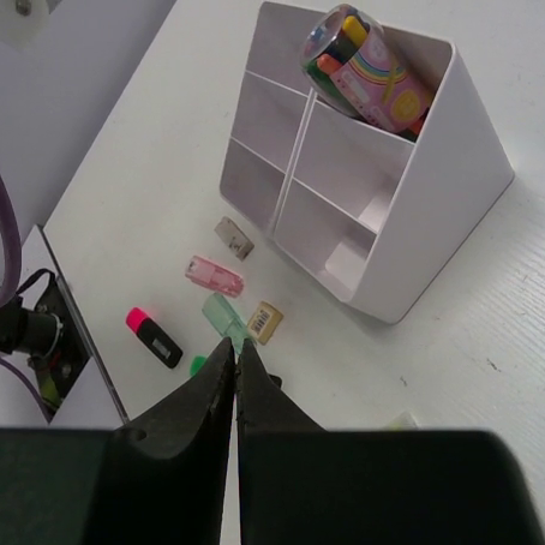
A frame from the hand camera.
The fat pink tube located at (367, 66): how long? I need it in cm.
=> 8.2
